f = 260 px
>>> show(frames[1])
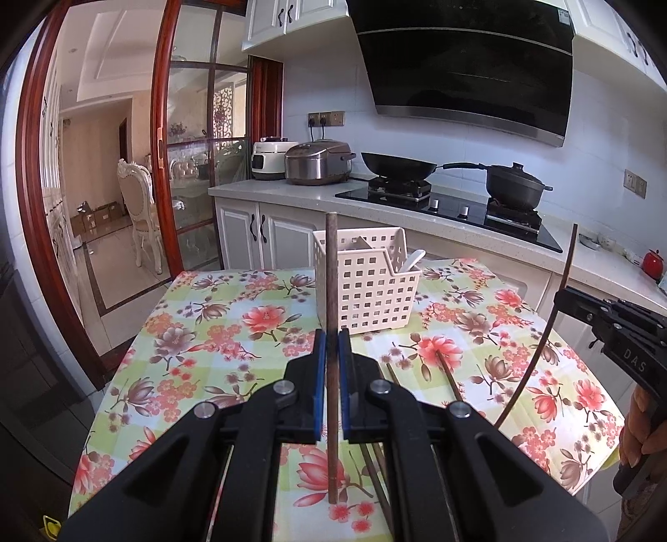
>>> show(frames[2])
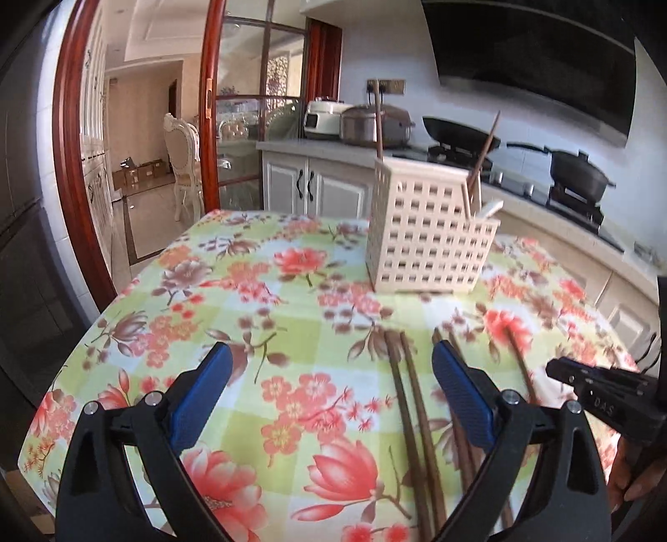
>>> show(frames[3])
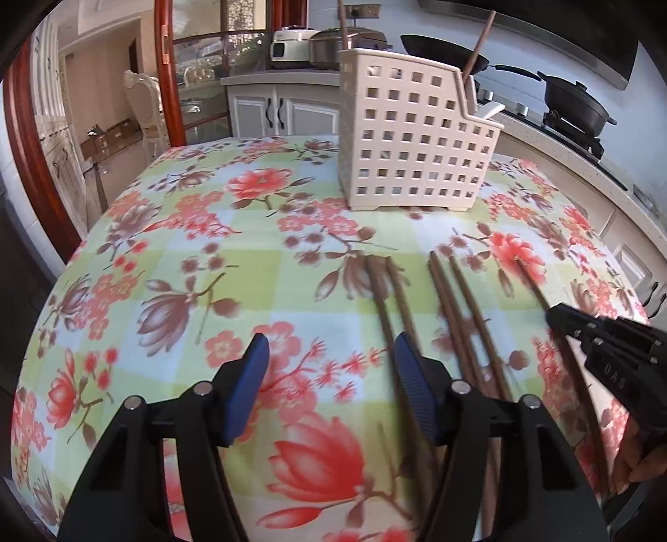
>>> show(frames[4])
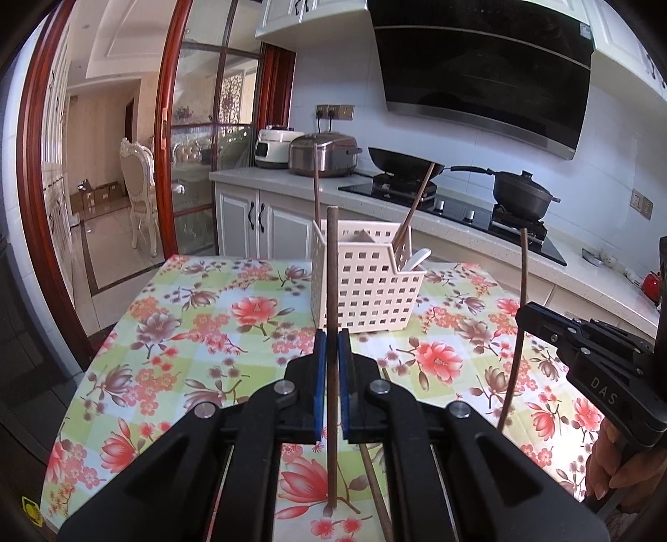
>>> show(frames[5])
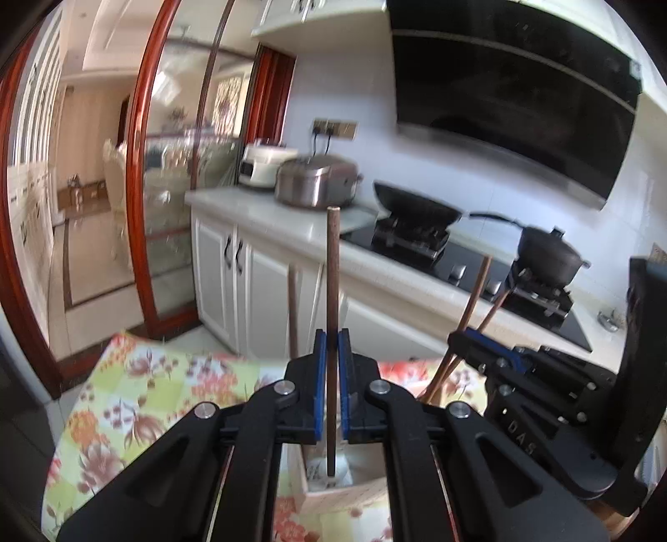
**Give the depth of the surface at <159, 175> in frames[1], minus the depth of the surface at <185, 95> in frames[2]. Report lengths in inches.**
-86.9 inches

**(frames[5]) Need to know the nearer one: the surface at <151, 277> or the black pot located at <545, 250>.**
The black pot located at <545, 250>

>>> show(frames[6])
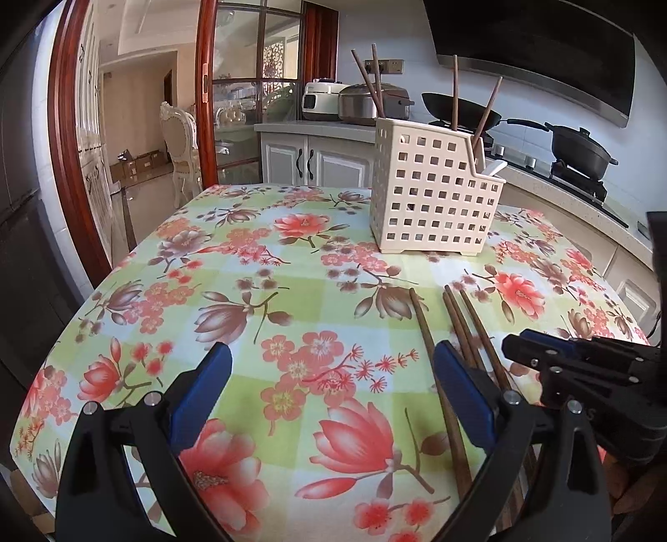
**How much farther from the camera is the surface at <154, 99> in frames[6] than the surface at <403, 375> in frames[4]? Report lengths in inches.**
124.0 inches

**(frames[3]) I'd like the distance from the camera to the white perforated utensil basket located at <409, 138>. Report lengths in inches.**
7.4 inches

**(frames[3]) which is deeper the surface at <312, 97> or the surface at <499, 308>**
The surface at <312, 97>

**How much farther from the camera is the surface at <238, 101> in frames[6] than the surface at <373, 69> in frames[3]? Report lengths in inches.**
38.8 inches

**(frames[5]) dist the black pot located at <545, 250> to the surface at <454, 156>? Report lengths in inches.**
22.6 inches

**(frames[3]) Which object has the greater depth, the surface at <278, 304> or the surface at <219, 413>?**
The surface at <278, 304>

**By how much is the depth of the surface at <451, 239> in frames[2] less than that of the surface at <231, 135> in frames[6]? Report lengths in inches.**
36.7 inches

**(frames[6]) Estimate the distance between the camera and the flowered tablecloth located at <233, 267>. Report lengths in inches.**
10.4 inches

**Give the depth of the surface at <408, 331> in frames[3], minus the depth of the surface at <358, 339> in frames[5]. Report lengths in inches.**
-21.6 inches

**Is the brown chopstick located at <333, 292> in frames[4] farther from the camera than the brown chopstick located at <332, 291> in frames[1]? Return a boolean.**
False

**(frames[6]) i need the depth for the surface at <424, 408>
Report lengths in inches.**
5.8 inches

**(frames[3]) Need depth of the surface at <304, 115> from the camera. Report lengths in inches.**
30.7 inches

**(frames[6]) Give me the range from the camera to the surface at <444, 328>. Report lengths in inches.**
8.0 inches

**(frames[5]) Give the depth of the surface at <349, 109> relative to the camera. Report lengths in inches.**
42.4 inches

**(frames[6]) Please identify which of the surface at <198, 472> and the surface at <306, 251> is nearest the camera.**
The surface at <198, 472>

